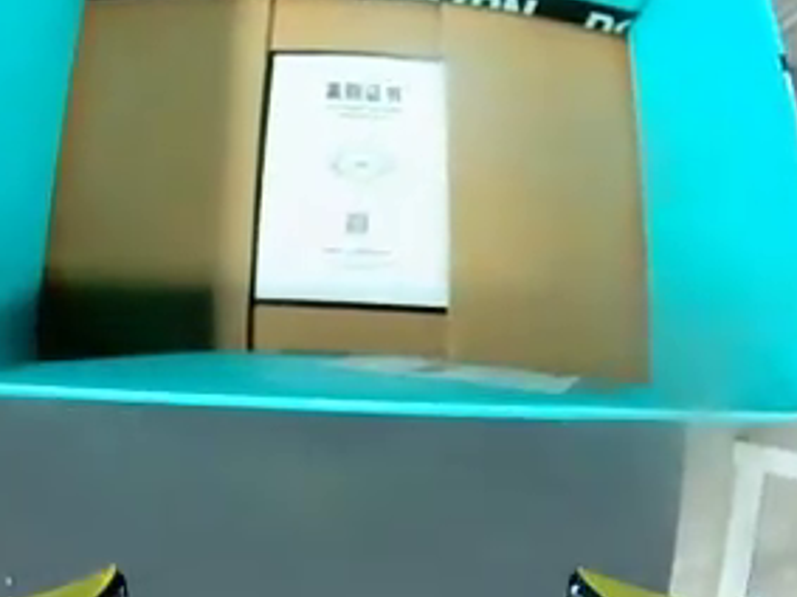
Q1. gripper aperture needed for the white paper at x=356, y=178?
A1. Around 0.111 m.

